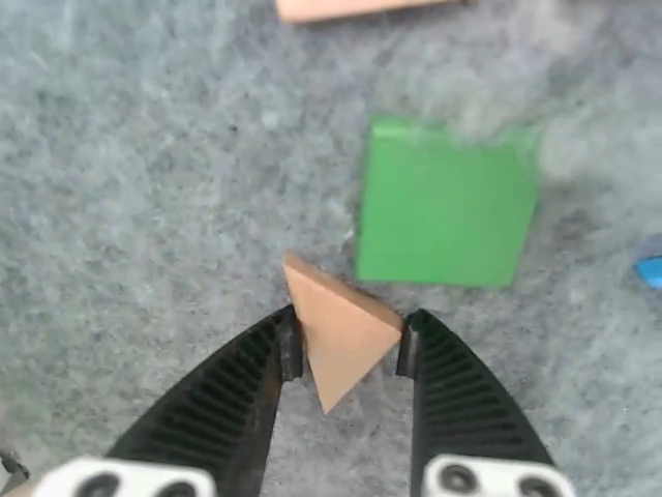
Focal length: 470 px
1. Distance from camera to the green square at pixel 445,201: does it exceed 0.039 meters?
Yes
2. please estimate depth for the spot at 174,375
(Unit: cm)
Around 12.7 centimeters.
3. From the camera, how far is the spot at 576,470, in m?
Close to 0.144 meters.
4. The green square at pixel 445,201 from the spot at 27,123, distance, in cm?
They're about 8.9 centimeters apart.
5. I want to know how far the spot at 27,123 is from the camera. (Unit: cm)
About 9.8 centimeters from the camera.
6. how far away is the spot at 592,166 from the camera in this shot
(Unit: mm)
It's roughly 102 millimeters from the lens.
